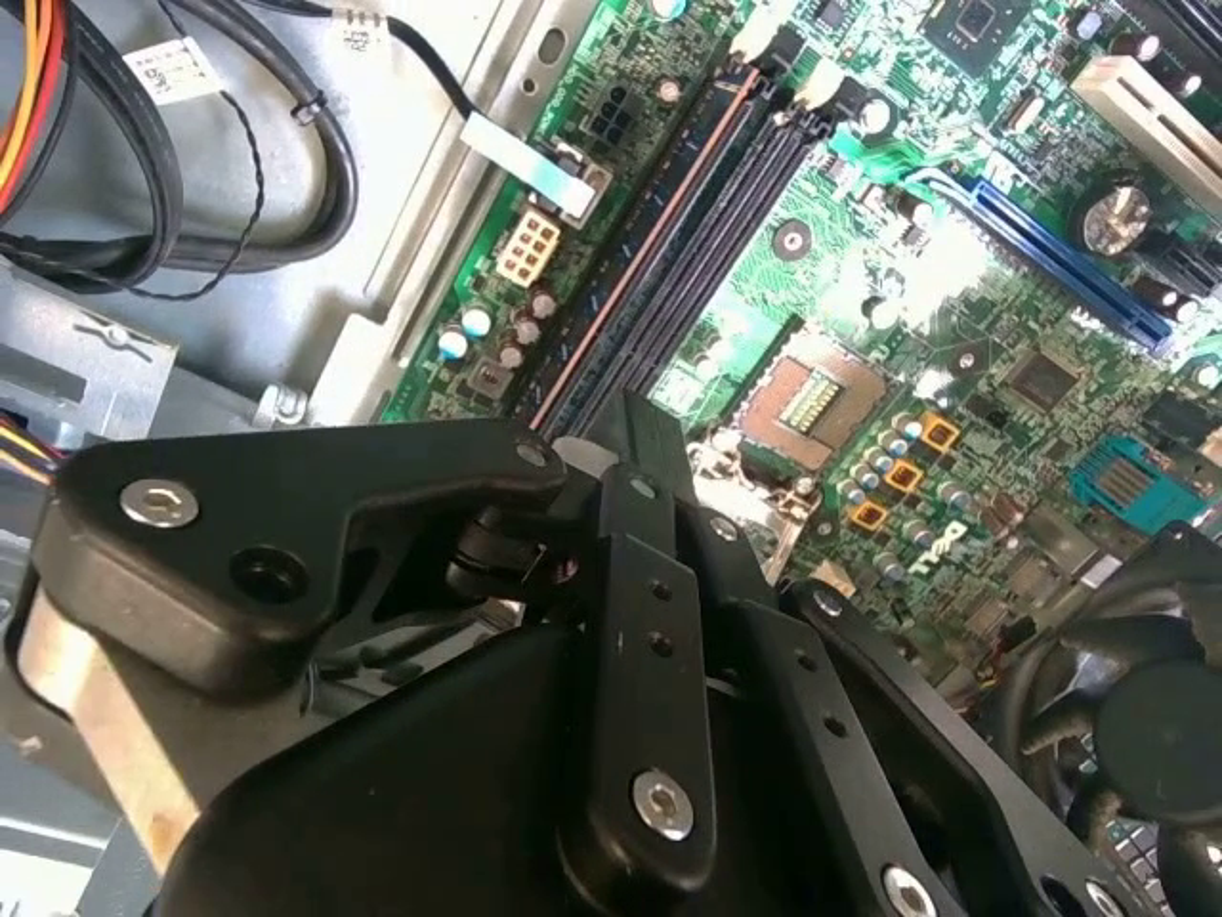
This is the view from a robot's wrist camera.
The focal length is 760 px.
- depth to the processor chip at (1041,381): 10 inches
